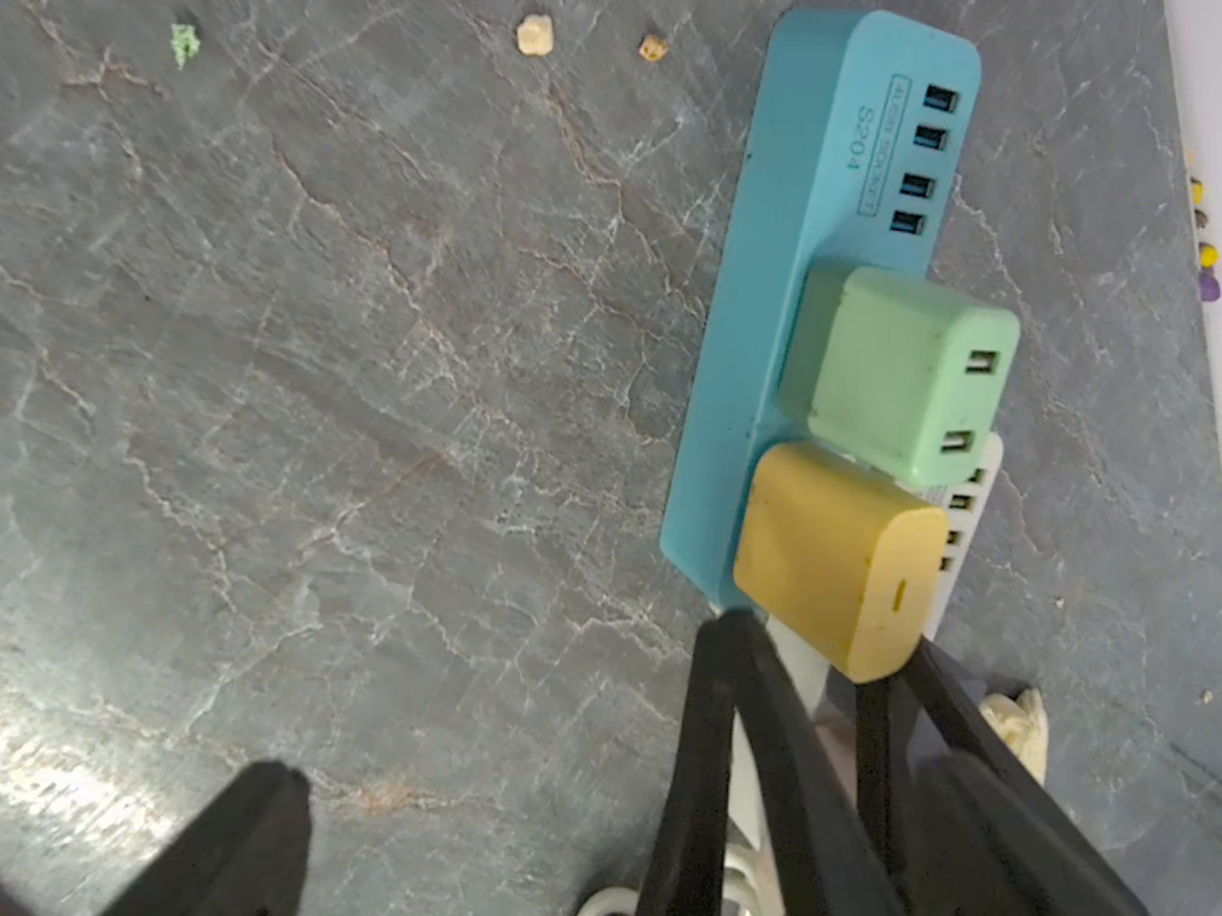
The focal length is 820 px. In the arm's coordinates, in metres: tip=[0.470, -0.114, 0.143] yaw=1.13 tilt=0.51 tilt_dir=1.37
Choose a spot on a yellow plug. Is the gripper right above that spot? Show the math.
Yellow plug: at (838, 546)
Where the gripper would land: (342, 397)
Offset right in the picture ≈ 0.098 m
Offset up in the picture ≈ -0.030 m
Picture right, in the arm's axes = (cos(yaw), sin(yaw)) = (cos(1.13), sin(1.13)) = (0.427, 0.904)
Picture up, in the arm's axes = (-sin(yaw), cos(yaw)) = (-0.904, 0.427)
Move = offset right * picture right + offset up * picture up = 0.098 * (0.427, 0.904) + (-0.030) * (-0.904, 0.427) = (0.069, 0.076) m
Goal = tip + move = (0.470, -0.114) + (0.069, 0.076) = (0.539, -0.038) m
Distance to move = sqrt(0.069^2 + 0.076^2) = 0.103 m
Lined up (within 0.02 m)? 0.103 >= 0.02, so no
